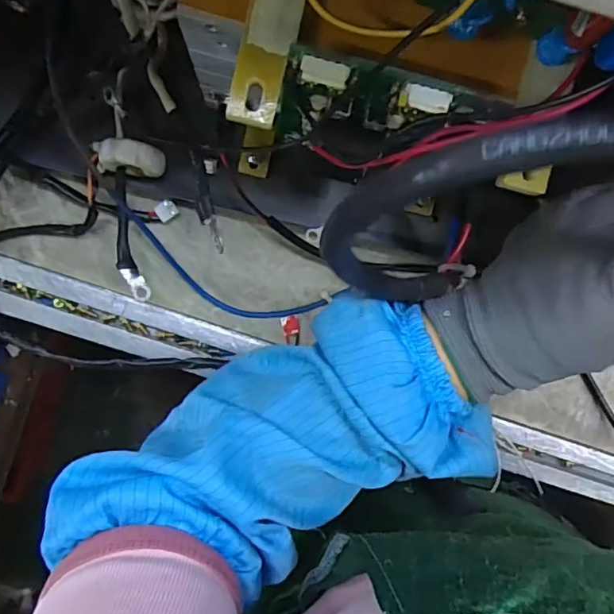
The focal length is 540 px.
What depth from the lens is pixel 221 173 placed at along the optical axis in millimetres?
394

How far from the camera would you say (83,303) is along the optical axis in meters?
0.413

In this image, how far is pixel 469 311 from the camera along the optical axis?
269mm

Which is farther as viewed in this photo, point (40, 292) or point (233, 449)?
point (40, 292)

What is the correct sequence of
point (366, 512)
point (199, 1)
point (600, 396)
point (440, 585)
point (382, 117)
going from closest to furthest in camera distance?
point (440, 585) < point (199, 1) < point (382, 117) < point (366, 512) < point (600, 396)

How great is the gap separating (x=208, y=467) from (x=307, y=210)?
22.4 centimetres

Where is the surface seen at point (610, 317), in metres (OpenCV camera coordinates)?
(0.119, 0.004, 0.210)

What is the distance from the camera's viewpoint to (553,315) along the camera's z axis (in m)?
0.227

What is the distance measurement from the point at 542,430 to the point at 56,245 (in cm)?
41.5

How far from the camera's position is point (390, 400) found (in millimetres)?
253

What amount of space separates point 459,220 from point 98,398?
98.9cm

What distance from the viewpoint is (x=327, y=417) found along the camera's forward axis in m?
0.274

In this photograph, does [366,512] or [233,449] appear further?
[366,512]

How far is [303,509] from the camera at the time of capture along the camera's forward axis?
0.920 feet

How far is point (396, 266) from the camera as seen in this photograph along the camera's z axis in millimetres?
424

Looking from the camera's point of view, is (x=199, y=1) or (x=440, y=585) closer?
(x=440, y=585)

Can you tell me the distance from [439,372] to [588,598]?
10.8cm

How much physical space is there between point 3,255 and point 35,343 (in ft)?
0.230

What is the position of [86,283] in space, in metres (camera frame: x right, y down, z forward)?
(-0.165, -0.017, 0.412)

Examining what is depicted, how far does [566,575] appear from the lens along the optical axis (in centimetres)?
22.1

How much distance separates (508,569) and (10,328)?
1.181 feet

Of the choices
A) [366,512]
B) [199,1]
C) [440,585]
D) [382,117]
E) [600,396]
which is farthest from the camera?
[600,396]

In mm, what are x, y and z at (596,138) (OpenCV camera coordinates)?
(66, -38, 121)
